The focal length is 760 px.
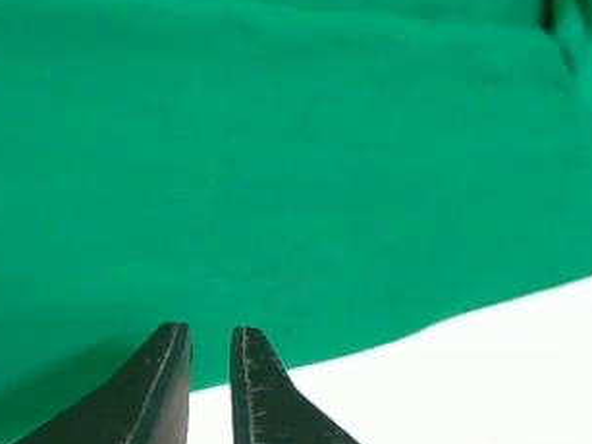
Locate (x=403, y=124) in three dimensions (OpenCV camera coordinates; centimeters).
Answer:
(3.2, -2.9, 23.4)

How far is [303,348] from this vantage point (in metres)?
0.214

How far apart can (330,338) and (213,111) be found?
0.076 meters

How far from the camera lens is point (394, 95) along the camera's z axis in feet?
0.754

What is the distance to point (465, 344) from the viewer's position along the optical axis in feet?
0.880

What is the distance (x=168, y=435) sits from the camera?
11.5 centimetres

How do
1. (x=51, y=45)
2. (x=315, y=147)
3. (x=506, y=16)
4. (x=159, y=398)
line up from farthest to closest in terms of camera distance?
(x=506, y=16) → (x=315, y=147) → (x=51, y=45) → (x=159, y=398)

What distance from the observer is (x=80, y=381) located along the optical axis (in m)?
0.170

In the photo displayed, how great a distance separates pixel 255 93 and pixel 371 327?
81 millimetres

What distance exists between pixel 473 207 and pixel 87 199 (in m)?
0.140

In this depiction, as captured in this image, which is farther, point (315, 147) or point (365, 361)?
point (365, 361)

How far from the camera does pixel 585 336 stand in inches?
12.65

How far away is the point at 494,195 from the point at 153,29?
0.141m

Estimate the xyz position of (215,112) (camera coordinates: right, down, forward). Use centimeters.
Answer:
(-2.0, -2.7, 18.9)

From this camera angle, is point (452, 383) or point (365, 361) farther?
point (452, 383)

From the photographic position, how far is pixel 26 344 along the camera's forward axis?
0.160 metres

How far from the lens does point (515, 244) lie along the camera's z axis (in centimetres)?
27.7

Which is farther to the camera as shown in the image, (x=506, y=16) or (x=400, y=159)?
(x=506, y=16)

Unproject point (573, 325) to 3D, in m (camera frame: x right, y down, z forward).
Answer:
(0.112, 0.042, 0.314)

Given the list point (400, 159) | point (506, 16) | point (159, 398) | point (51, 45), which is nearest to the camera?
point (159, 398)

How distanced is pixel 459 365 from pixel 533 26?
0.397 ft

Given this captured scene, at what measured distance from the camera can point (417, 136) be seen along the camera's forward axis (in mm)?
238

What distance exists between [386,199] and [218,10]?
7.9 cm
